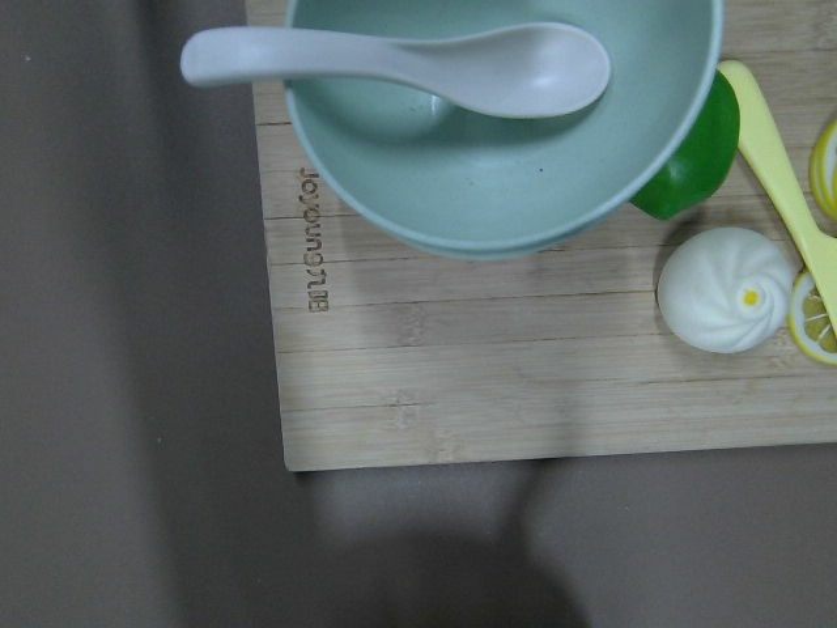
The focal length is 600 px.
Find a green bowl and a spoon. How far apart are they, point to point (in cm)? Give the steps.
Green bowl: at (458, 182), depth ~ 23.7 cm
Spoon: at (544, 68), depth ~ 22.6 cm
Gap across the image ~ 5.1 cm
Depth gap = 23.7 - 22.6 = 1.1 cm
Straight-line distance = sqrt(gap across the image**2 + depth gap**2) = sqrt(5.1**2 + 1.1**2) = 5.2 cm
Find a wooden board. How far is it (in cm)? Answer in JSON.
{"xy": [539, 356], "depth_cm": 30.9}
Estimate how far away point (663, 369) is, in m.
0.311
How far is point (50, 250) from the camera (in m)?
0.311
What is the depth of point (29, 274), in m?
0.313
